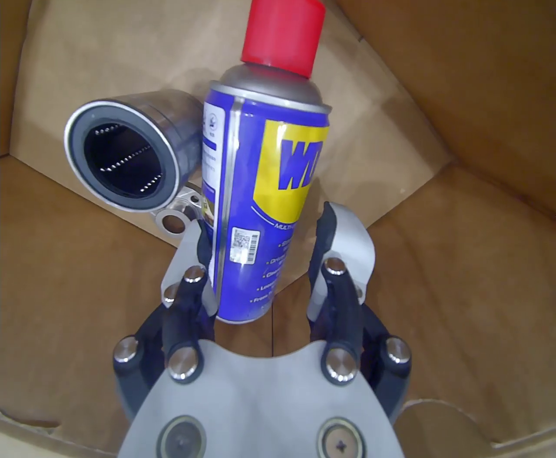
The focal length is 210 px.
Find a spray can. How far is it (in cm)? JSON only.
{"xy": [265, 118], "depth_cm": 7.6}
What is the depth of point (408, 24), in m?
0.074
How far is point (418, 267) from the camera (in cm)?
13.3
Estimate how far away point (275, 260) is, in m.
0.127
